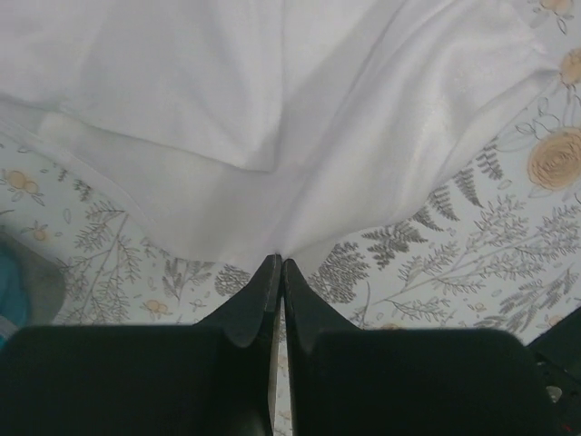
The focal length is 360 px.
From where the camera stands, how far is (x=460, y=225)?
253 millimetres

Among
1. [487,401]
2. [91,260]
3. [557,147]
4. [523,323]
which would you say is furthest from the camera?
[523,323]

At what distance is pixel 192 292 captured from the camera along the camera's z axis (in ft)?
0.912

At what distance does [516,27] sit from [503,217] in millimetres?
120

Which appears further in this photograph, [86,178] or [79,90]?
[86,178]

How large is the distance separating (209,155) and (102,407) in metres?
0.215

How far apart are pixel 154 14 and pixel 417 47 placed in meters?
0.150

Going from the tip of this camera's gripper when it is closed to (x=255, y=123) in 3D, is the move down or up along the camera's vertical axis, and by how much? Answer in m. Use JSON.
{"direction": "up", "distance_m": 0.079}

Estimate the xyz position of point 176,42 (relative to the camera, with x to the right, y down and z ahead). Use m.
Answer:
(-0.062, -0.104, 0.206)

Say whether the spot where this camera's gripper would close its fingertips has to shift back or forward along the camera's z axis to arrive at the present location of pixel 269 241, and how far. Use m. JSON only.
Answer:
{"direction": "forward", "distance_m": 0.107}

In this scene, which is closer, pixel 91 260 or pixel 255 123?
pixel 255 123

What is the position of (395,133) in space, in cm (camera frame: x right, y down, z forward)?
(6.4, -5.1, 20.4)

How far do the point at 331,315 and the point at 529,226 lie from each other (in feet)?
0.769

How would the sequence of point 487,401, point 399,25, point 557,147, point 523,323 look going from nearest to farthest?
point 487,401
point 399,25
point 557,147
point 523,323

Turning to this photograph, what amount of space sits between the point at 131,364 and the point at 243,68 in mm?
208

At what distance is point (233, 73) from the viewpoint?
0.212 meters

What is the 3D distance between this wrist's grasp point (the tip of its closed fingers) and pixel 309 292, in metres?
0.047

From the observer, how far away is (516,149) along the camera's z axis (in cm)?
23.0

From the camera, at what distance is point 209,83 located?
0.706ft

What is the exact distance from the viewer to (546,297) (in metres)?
0.277

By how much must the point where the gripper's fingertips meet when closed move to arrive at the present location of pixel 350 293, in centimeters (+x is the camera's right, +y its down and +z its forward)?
(5.4, 3.8, 12.8)

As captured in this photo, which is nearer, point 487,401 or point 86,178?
point 487,401

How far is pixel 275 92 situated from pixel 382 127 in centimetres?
6.8

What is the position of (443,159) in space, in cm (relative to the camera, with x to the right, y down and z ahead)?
(9.6, -3.7, 21.3)

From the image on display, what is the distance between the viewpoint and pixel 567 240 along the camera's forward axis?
25.6cm

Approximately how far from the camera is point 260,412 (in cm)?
6.7

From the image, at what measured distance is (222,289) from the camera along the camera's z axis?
27.7cm
